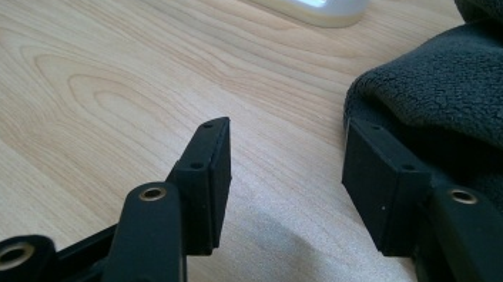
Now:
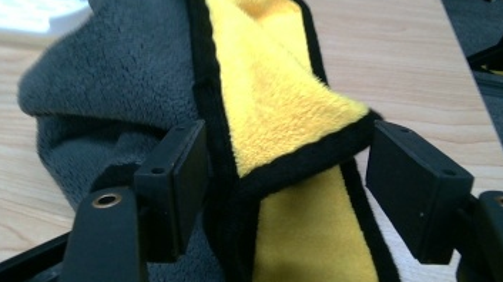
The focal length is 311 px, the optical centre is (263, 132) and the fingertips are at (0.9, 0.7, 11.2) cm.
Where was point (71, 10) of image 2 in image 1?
out of view
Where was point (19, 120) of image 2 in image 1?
[300, 99]
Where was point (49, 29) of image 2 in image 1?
[322, 5]
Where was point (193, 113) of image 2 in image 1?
out of view
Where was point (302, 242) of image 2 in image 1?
out of view
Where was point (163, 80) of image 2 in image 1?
out of view
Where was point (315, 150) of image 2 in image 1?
out of view
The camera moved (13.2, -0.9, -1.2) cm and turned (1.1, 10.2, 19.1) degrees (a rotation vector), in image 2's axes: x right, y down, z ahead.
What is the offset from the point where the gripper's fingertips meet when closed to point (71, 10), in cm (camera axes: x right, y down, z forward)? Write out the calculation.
Match in image 1: out of view, so can't triangulate
Depth ~ 23.1 cm
Right of the camera = (x - centre x) * depth / focal length = (71 - 263) * 23.1 / 311 = -14.3 cm
Down from the camera = (y - centre y) * depth / focal length = (10 - 132) * 23.1 / 311 = -9.1 cm
From the fingertips = (right, down, depth) - fingertips = (-14.3, -9.1, 23.1) - (0.9, 0.7, 11.2) = (-15.2, -9.8, 11.9) cm
Between the fingers? no
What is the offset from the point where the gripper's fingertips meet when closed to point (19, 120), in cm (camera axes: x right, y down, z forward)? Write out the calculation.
Match in image 1: (300, 99)
Lens distortion: small
Corrected for the turn = (300, 99) rotated by (-1.1, -10.2, -19.1) degrees = (234, 104)
Parallax in x = 234 - 19 = 215 px
Pixels from centre = 234 - 263 = -29 px
Depth = (focal length * move right - pixels from centre * move ahead) / parallax = (311 * 13.2 - (-29) * (-1.2)) / 215 = (4105.2 - 34.8) / 215 = 4070.4 / 215 = 18.9 cm
Right of the camera ~ -15.0 cm
Down from the camera ~ -0.7 cm
From the fingertips = (right, down, depth) - fingertips = (-15.0, -0.7, 18.9) - (0.9, 0.7, 11.2) = (-15.9, -1.4, 7.7) cm
Between the fingers? no
